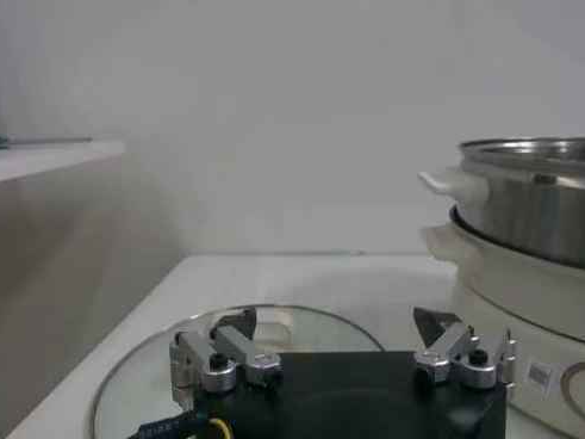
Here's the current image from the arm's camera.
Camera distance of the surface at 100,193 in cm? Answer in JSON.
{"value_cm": 72}

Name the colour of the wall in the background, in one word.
White

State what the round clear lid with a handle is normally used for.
Covering a pot while cooking

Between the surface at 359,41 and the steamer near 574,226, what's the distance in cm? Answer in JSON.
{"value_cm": 47}

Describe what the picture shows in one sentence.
A robot gripper faces a white surface with a round glass lid lying on it and a white and metal stacked cooking pot on the right.

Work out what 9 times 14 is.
126

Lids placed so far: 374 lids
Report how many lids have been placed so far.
374 lids

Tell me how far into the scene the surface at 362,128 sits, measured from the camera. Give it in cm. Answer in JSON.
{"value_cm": 65}

